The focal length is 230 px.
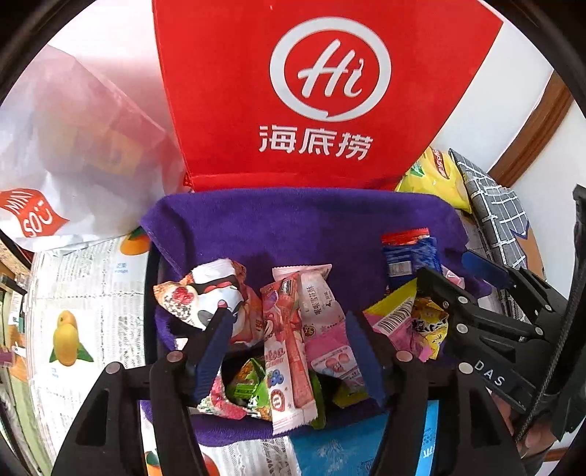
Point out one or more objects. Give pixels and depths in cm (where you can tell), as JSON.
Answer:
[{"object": "white-and-pink packet", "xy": [322, 304], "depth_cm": 18.0}, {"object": "purple cloth", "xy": [293, 220], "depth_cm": 22.8}, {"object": "panda-print packet", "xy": [205, 297], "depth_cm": 13.2}, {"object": "fruit-print cloth", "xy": [81, 311]}, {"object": "red Haidilao bag", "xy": [311, 92], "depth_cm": 12.5}, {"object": "white plastic bag", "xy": [73, 147]}]

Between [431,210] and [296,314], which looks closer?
[296,314]

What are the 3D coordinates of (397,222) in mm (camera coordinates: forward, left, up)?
(249, -131, 39)

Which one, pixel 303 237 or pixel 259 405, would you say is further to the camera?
pixel 303 237

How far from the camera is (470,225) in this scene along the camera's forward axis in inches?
11.09

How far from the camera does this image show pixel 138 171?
0.527 ft

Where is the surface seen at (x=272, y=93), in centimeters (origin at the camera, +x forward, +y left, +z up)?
(12.5, 1.1, 11.0)

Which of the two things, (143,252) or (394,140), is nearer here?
(394,140)

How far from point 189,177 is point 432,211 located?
0.28m

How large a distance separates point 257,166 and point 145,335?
170 millimetres

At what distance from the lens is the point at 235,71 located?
105 millimetres

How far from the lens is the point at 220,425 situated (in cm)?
12.4

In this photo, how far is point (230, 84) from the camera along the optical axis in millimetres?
113

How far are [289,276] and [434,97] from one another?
0.20m

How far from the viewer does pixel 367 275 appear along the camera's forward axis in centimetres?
21.9

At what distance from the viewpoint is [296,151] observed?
0.18 meters

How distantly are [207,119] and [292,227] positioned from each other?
0.13 meters

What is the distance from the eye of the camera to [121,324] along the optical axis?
0.544ft
